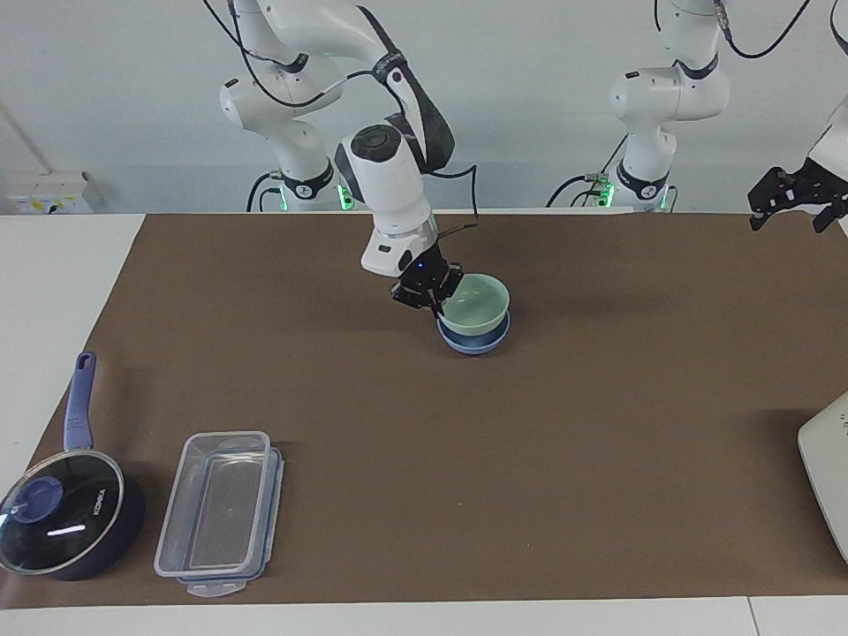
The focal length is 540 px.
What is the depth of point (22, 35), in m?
1.481
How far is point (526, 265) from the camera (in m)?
1.159
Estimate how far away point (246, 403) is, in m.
0.958
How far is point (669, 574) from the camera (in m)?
0.804
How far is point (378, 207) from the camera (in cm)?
75.1
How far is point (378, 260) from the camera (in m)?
0.786
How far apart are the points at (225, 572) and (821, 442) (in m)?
0.929
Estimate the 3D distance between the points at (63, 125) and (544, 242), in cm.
160.4
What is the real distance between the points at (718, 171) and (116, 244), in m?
1.885
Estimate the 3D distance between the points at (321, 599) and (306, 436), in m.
0.257
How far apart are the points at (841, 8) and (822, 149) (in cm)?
15.4
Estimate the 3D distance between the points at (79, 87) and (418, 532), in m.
1.685
